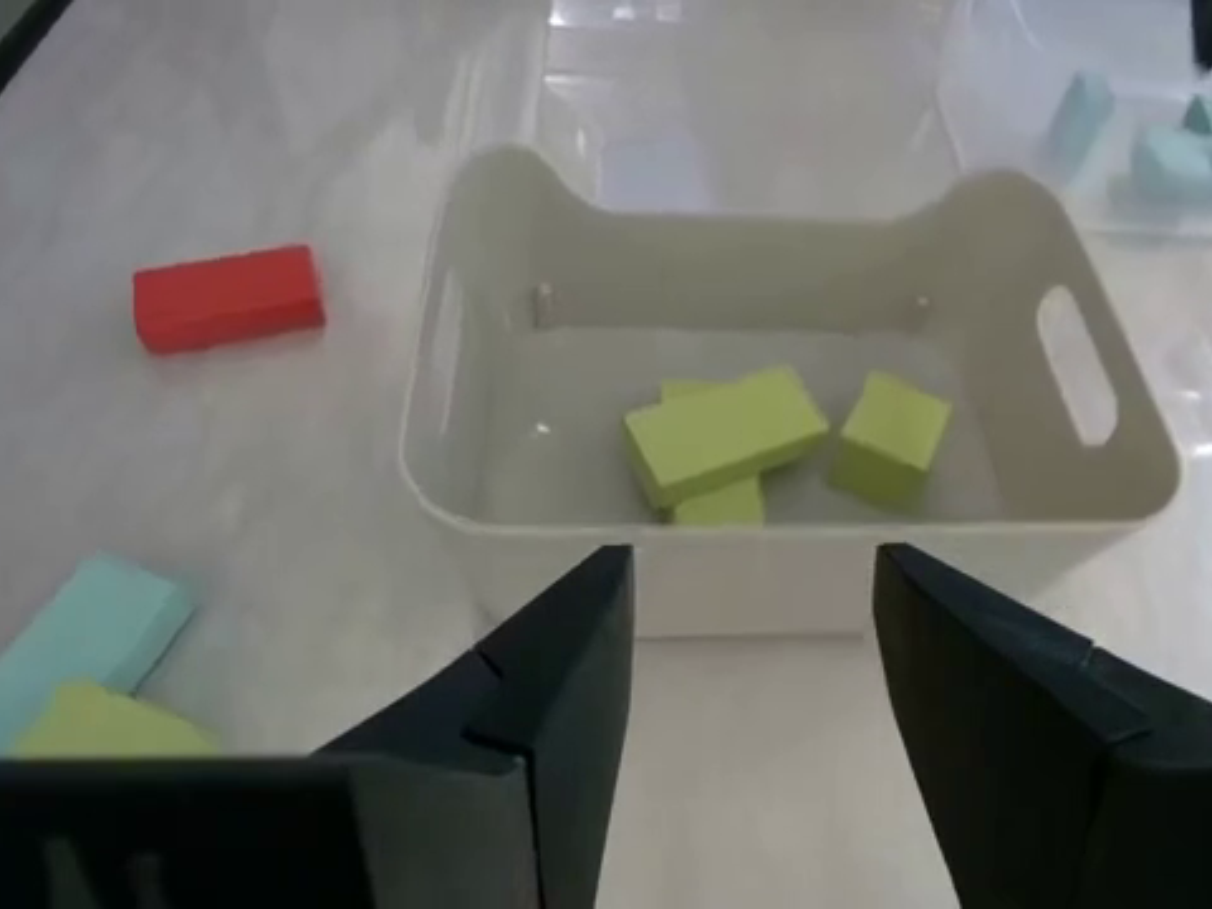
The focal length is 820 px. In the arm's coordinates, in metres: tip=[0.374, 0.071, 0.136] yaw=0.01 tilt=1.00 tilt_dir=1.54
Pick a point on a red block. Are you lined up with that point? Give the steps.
Red block: at (238, 299)
Spot straight below the gripper: (700, 823)
Gap right in the picture ≈ -0.168 m
Gap up in the picture ≈ 0.165 m
Picture right, in the arm's axes = (cos(yaw), sin(yaw)) = (cos(0.01), sin(0.01)) = (1.000, 0.010)
Picture up, in the arm's axes = (-sin(yaw), cos(yaw)) = (-0.010, 1.000)
Move = gap right × picture right + gap up × picture up = -0.168 × (1.000, 0.010) + 0.165 × (-0.010, 1.000) = (-0.170, 0.163) m
Goal = tip + move = (0.374, 0.071) + (-0.170, 0.163) = (0.204, 0.234) m
Length of the move = √((-0.170)² + 0.163²) = 0.236 m
Lined up (within 0.02 m)? 0.236 ≥ 0.02, so no
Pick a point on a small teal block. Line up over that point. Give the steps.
Small teal block: at (1087, 109)
Spot straight below the gripper: (700, 823)
Gap right in the picture ≈ 0.184 m
Gap up in the picture ≈ 0.315 m
Picture right, in the arm's axes = (cos(yaw), sin(yaw)) = (cos(0.01), sin(0.01)) = (1.000, 0.010)
Picture up, in the arm's axes = (-sin(yaw), cos(yaw)) = (-0.010, 1.000)
Move = gap right × picture right + gap up × picture up = 0.184 × (1.000, 0.010) + 0.315 × (-0.010, 1.000) = (0.181, 0.317) m
Goal = tip + move = (0.374, 0.071) + (0.181, 0.317) = (0.555, 0.388) m
Length of the move = √(0.181² + 0.317²) = 0.365 m
Already lined up (within 0.02 m)? 0.365 ≥ 0.02, so no
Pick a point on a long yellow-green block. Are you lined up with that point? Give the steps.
Long yellow-green block: at (733, 430)
Spot straight below the gripper: (700, 823)
Gap right in the picture ≈ 0.008 m
Gap up in the picture ≈ 0.109 m
Picture right, in the arm's axes = (cos(yaw), sin(yaw)) = (cos(0.01), sin(0.01)) = (1.000, 0.010)
Picture up, in the arm's axes = (-sin(yaw), cos(yaw)) = (-0.010, 1.000)
Move = gap right × picture right + gap up × picture up = 0.008 × (1.000, 0.010) + 0.109 × (-0.010, 1.000) = (0.007, 0.109) m
Goal = tip + move = (0.374, 0.071) + (0.007, 0.109) = (0.381, 0.180) m
Length of the move = √(0.007² + 0.109²) = 0.109 m
Lined up (within 0.02 m)? 0.109 ≥ 0.02, so no
